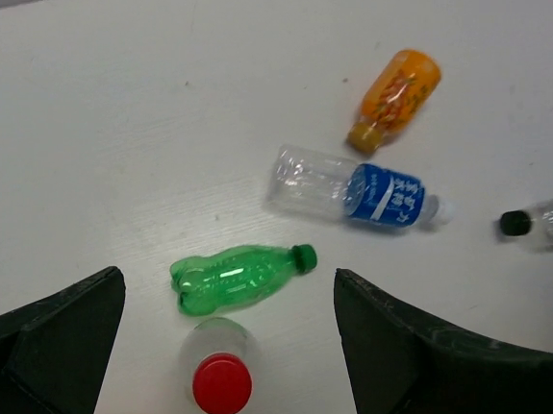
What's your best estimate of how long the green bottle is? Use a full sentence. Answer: The physical length of the green bottle comes to roughly 0.158 metres.
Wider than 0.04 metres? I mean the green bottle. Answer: yes
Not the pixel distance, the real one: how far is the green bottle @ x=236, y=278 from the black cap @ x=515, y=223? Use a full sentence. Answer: The estimated distance from the black cap @ x=515, y=223 to the green bottle @ x=236, y=278 is 0.336 metres.
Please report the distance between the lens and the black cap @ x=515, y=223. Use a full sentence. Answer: Looking through the camera, the black cap @ x=515, y=223 is about 0.436 metres away.
